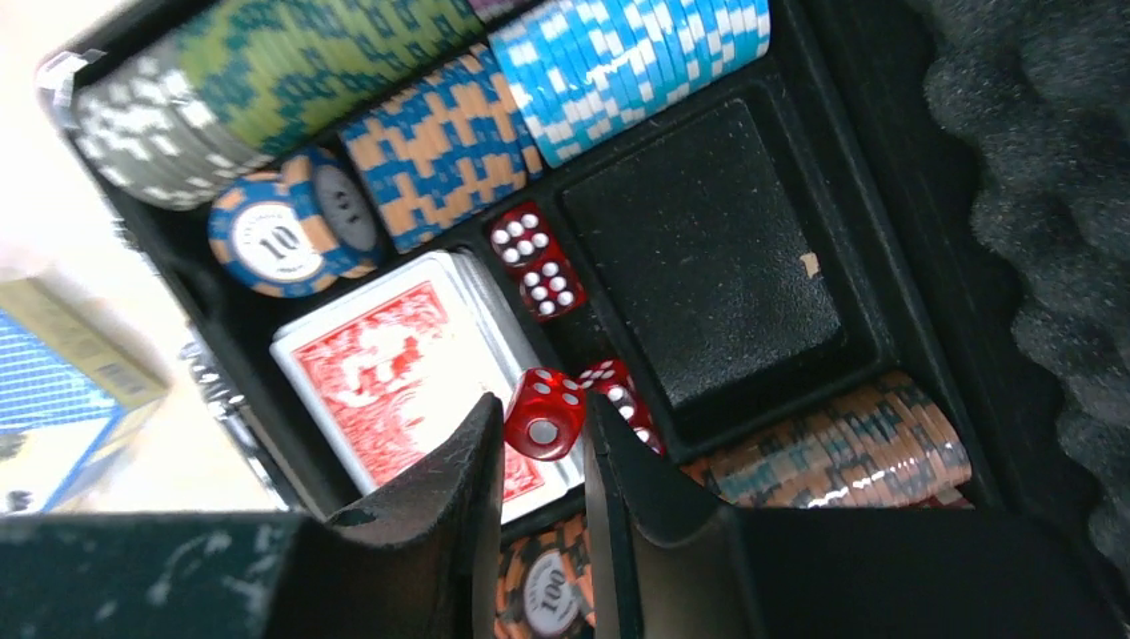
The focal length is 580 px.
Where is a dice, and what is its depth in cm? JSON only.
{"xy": [543, 425], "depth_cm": 13.6}
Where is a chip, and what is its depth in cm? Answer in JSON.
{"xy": [260, 238], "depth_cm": 18.0}
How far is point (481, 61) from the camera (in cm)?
15.1
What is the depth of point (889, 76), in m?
0.146
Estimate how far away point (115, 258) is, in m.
0.211
